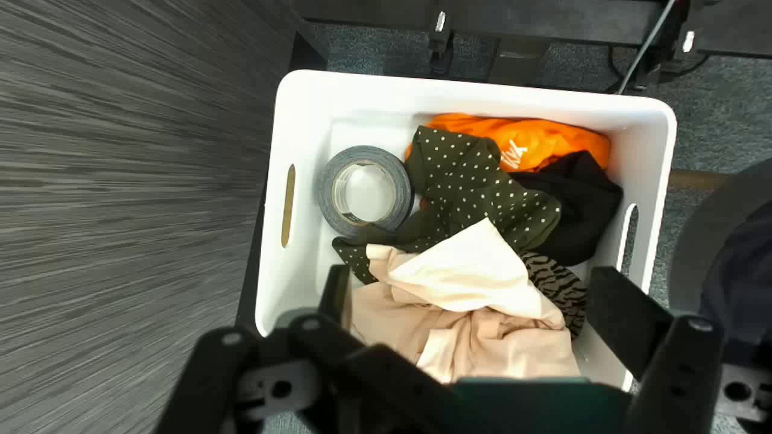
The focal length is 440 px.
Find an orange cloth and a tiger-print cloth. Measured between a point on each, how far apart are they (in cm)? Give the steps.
Orange cloth: at (534, 140), depth: about 51.1 cm
Tiger-print cloth: at (558, 284), depth: about 53.1 cm
Gap across the image: about 17.2 cm
Depth gap = 53.1 - 51.1 = 2.0 cm
Distance = sqrt(gap across the image^2 + depth gap^2) = sqrt(17.2^2 + 2.0^2) = 17.3 cm
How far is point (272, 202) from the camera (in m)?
0.477
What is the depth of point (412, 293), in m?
0.511
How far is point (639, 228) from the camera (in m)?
0.429
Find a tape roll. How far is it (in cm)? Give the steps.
Location: (360, 157)
Opposite edges: (318, 198), (409, 182)
Apparent size = sqrt((409 - 318)^2 + (198 - 182)^2) = 92 px
Actual size: about 11.9 cm
Depth = focal length * actual size / apparent size = 440 * 11.9 / 92 = 56.9 cm
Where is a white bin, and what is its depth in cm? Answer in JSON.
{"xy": [341, 110], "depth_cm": 57.0}
